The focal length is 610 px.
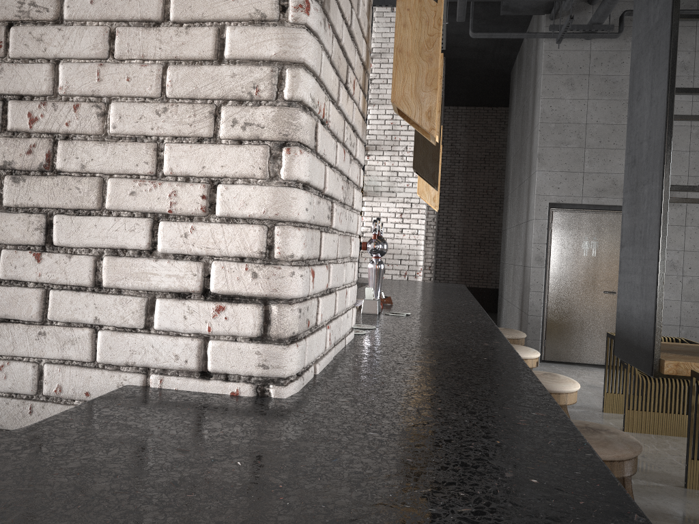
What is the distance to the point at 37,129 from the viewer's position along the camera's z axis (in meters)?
1.11

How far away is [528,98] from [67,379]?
8.88 m

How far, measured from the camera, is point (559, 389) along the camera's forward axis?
2.71 m

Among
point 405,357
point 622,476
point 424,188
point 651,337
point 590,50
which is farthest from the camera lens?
point 590,50

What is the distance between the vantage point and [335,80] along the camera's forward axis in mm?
1298

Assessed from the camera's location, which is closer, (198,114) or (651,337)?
(198,114)

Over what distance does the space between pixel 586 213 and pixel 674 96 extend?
4.15 m

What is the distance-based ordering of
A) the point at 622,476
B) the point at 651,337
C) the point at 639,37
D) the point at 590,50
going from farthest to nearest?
the point at 590,50 → the point at 639,37 → the point at 651,337 → the point at 622,476

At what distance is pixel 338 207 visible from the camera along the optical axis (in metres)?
1.41

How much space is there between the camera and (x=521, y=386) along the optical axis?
4.10 feet

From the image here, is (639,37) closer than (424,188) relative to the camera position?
No

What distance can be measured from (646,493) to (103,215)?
11.9 feet

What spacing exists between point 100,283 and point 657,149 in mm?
3891

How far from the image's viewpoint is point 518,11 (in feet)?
25.3

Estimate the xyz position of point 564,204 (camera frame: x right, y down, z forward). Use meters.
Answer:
(2.80, -0.59, 7.89)

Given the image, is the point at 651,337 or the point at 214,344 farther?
the point at 651,337

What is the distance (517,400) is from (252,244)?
0.57 metres

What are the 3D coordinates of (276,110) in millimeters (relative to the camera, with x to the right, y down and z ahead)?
(-127, -241, 1047)

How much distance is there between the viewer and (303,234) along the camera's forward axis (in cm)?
109

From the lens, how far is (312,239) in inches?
45.8

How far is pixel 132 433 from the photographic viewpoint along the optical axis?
0.81 metres

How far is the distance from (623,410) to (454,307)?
3.27m

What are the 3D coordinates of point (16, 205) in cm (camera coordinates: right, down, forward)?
(-62, -8, 112)
